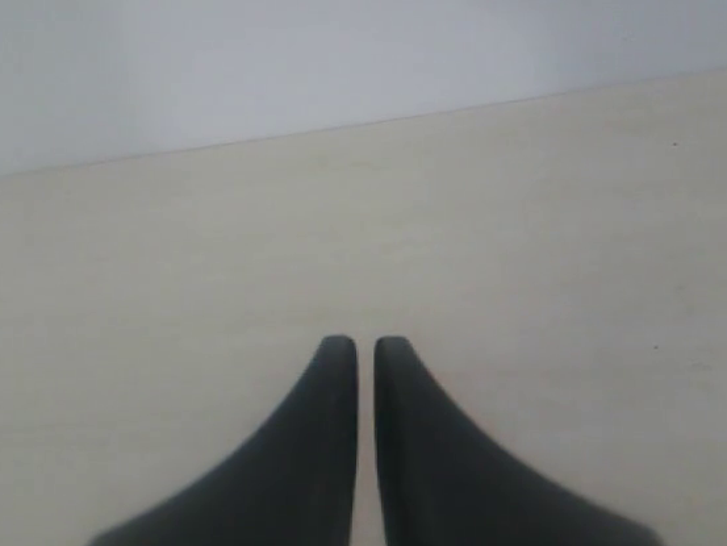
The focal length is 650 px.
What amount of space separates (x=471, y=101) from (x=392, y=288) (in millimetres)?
295

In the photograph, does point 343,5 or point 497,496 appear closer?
point 497,496

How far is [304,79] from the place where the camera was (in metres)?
0.63

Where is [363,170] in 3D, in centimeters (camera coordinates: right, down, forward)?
(0.0, -9.2, 57.7)

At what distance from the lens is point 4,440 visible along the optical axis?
381 millimetres

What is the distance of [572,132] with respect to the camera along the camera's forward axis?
56.9cm

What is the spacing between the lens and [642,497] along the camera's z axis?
28.8 centimetres

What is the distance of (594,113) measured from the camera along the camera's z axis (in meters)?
0.59

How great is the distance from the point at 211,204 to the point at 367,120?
188mm

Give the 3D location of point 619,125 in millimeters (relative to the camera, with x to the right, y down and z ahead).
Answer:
(227, -130, 567)

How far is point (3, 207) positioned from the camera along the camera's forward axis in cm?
63.8

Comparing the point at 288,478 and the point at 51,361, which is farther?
the point at 51,361

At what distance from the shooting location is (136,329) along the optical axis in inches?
17.49

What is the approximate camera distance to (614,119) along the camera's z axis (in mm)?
577

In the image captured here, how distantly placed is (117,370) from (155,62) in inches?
13.18

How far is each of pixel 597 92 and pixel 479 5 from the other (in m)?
0.15

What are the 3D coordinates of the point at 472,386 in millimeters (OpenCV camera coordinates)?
(59, 61, 354)

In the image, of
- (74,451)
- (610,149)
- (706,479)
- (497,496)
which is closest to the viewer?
(497,496)

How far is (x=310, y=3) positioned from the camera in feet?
1.92

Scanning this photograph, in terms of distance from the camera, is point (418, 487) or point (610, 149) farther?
point (610, 149)

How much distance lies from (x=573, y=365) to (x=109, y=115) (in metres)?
0.52

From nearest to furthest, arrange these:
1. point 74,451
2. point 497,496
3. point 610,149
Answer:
point 497,496 < point 74,451 < point 610,149

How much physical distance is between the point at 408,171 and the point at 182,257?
0.666 ft
